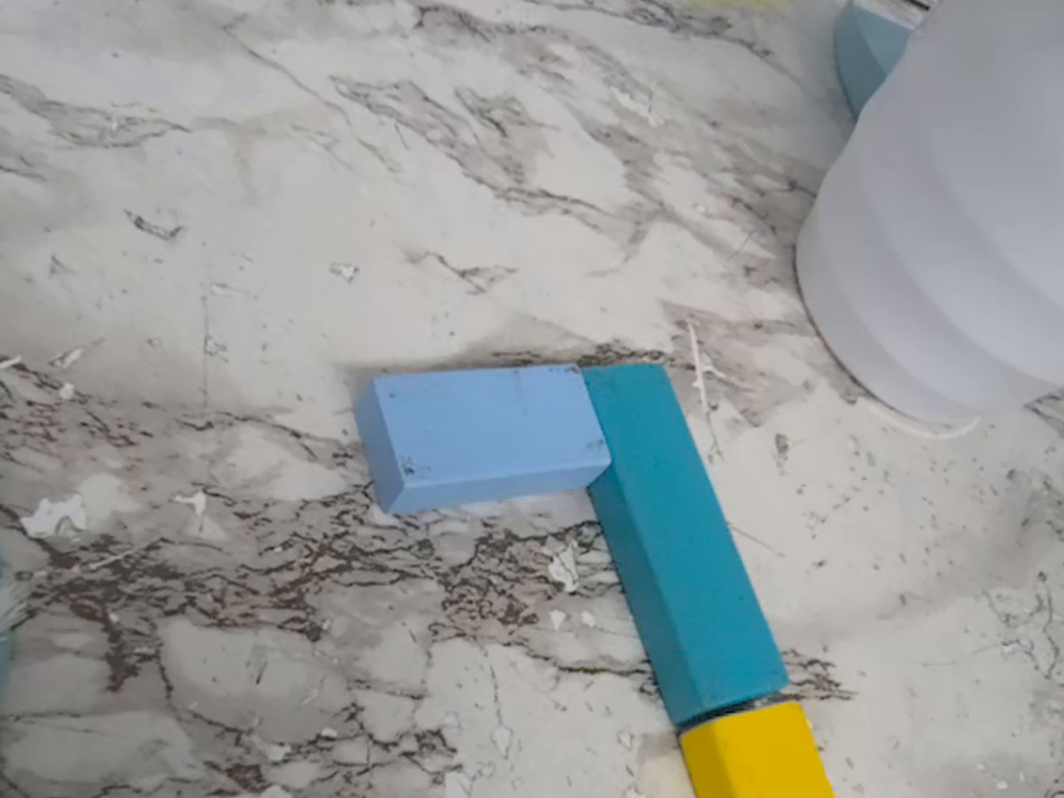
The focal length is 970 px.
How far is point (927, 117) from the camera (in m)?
0.27
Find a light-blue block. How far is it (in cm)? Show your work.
Pixel: (480, 435)
Edge pixels: (474, 371), (493, 501)
Size in the image = √((493 − 474)² + (501 − 371)²) = 131 px
Physical size ≈ 3.1 cm
Distance = focal length × physical size / size in the image = 970 × 3.1 / 131 = 23.0 cm
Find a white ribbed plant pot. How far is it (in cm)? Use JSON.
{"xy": [1027, 236], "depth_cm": 25.6}
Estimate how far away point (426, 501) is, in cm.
23.6
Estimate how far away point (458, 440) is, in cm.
23.4
